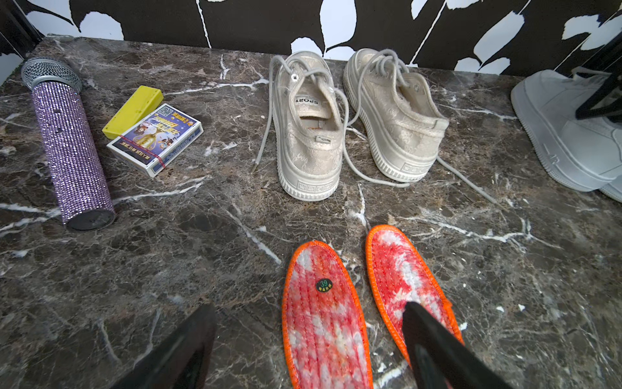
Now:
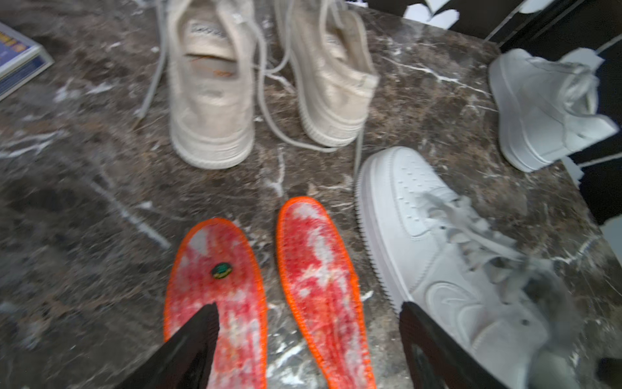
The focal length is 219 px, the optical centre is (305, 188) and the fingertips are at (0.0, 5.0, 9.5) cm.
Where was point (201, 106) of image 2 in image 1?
[314, 150]
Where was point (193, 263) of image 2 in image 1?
[302, 276]
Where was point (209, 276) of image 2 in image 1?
[315, 289]
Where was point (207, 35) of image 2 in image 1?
[306, 103]
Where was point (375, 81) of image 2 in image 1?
[447, 123]
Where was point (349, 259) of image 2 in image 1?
[438, 286]
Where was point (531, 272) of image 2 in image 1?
out of view
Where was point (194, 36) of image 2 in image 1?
[298, 104]
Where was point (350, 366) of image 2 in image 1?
out of view
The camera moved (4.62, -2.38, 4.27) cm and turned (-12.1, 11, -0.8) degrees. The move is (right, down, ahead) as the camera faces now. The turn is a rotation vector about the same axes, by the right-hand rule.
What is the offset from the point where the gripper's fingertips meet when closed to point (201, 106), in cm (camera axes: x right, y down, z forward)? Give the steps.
Match in image 1: (314, 150)
Lens distortion: small
With the camera's turn undone = (314, 150) rotated by (12.1, -11, 0.8) degrees = (272, 99)
Shift in x = 272 − 201 = 71 px
Pixels from centre = 272 − 305 = -33 px
Depth = (focal length × move right − pixels from centre × move ahead) ÷ shift = (219 × 4.62 − (-33) × 4.27) ÷ 71 = (1011.78 − (-140.91)) ÷ 71 = 1152.69 ÷ 71 = 16.2 cm
Right of the camera ≈ -7.7 cm
Down from the camera ≈ -5.7 cm
Offset = (right, down, depth) − fingertips = (-7.7, -5.7, 16.2) − (0.0, 5.0, 9.5) = (-7.7, -10.7, 6.7) cm
Between the fingers? no
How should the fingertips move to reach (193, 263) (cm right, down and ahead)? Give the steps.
Match in image 1: (302, 276)
Lens distortion: small
With the camera's turn undone = (302, 276) rotated by (12.1, -11, 0.8) degrees = (260, 227)
Shift in x = 260 − 193 = 67 px
Pixels from centre = 260 − 305 = -45 px
Depth = (focal length × move right − pixels from centre × move ahead) ÷ shift = (219 × 4.62 − (-45) × 4.27) ÷ 67 = (1011.78 − (-192.15)) ÷ 67 = 1203.93 ÷ 67 = 18.0 cm
Right of the camera ≈ -9.2 cm
Down from the camera ≈ 5.7 cm
Offset = (right, down, depth) − fingertips = (-9.2, 5.7, 18.0) − (0.0, 5.0, 9.5) = (-9.2, 0.7, 8.5) cm
Between the fingers? no
